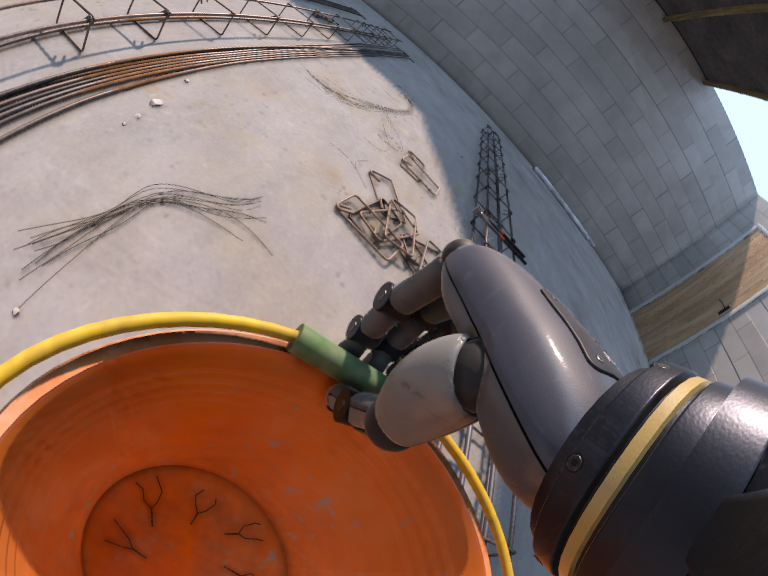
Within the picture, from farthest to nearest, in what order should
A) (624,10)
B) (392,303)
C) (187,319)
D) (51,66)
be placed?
(624,10)
(51,66)
(392,303)
(187,319)

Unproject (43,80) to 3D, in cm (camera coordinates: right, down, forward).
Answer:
(-48.7, -29.7, 28.9)

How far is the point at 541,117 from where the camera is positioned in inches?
126.87

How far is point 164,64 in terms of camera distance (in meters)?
0.49

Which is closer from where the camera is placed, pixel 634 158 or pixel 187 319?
pixel 187 319

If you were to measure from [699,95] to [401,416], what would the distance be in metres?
4.60

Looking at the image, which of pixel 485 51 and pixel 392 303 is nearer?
pixel 392 303

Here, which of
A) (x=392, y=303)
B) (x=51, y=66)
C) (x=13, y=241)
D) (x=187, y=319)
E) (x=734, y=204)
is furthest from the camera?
(x=734, y=204)

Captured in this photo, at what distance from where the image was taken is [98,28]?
0.42 m

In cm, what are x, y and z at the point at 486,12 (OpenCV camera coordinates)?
(101.2, -272.0, 274.9)

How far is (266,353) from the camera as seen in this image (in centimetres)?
16.8

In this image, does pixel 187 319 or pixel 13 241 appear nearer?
pixel 187 319

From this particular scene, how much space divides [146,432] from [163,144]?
0.42 meters

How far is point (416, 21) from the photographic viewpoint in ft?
9.79

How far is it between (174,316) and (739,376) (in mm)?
3744

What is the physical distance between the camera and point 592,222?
367.9 centimetres

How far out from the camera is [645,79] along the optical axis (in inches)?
102.21

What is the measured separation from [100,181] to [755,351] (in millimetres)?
4027

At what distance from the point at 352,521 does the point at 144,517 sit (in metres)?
0.18

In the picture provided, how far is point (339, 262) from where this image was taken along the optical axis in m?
0.56

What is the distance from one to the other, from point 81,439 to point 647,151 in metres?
4.46

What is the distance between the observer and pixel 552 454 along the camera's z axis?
0.213 ft

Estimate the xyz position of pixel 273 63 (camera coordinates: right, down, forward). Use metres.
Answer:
(-0.288, -0.584, 0.787)
